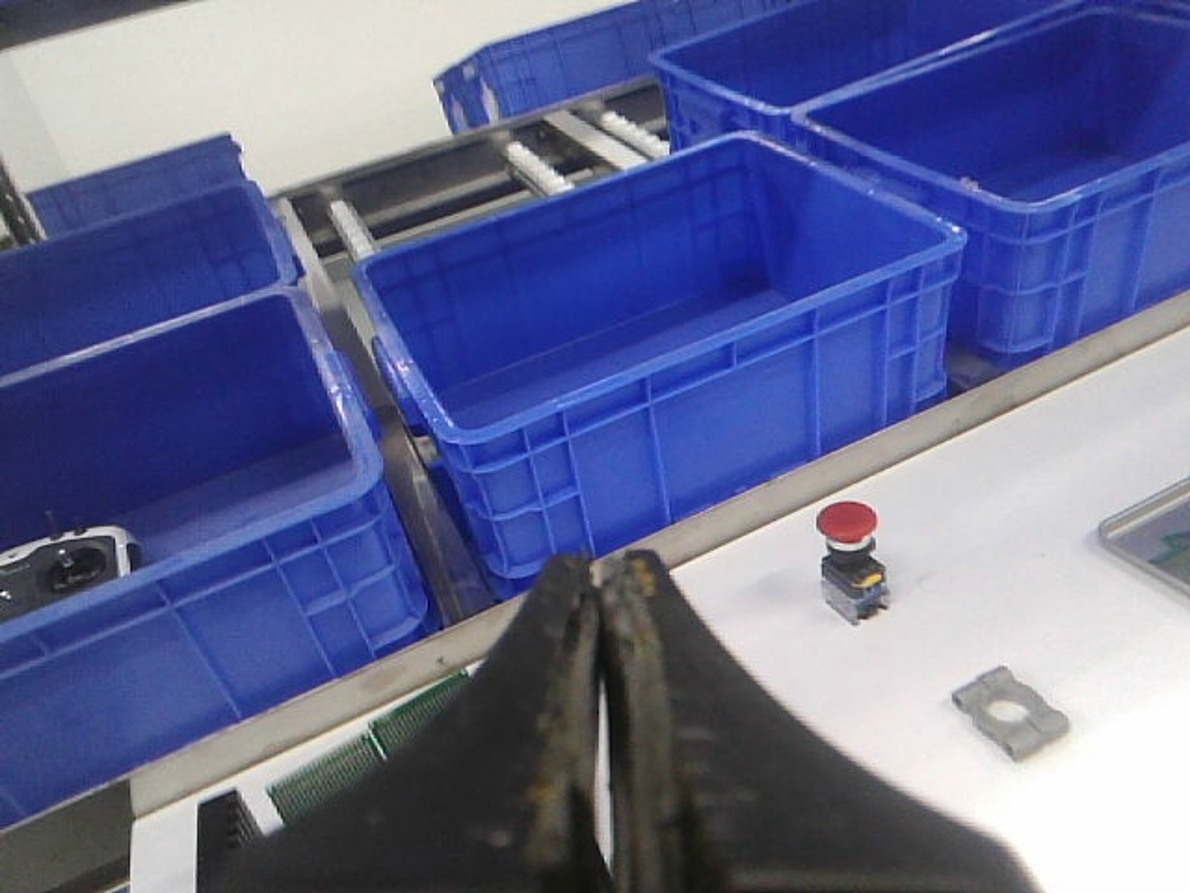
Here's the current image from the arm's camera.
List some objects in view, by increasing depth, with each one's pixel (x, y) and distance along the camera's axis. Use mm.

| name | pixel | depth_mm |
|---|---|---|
| black plastic part | [493, 793] | 65 |
| black plastic part | [225, 825] | 468 |
| gray metal bracket | [1004, 709] | 530 |
| black and white device | [38, 573] | 700 |
| black plastic part | [79, 568] | 716 |
| blue plastic crate | [231, 439] | 841 |
| blue plastic crate | [603, 365] | 897 |
| blue plastic crate | [60, 296] | 1015 |
| blue plastic crate | [1060, 149] | 1092 |
| blue plastic crate | [752, 75] | 1246 |
| blue plastic crate | [534, 69] | 1816 |
| blue plastic crate | [162, 179] | 1989 |

